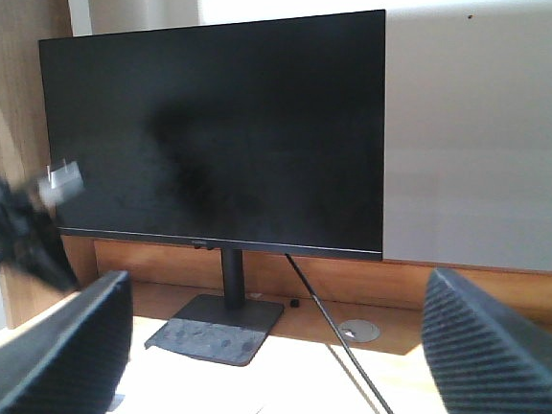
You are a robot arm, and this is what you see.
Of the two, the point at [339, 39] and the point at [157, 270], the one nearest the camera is the point at [339, 39].
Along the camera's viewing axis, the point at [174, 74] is 0.667 m out.
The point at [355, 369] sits 0.665 m from the camera.
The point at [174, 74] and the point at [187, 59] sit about 0.028 m from each other.
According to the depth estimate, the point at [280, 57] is 0.614 m from the camera.
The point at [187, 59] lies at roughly 0.656 m from the camera.
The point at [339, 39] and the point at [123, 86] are 0.328 m apart.
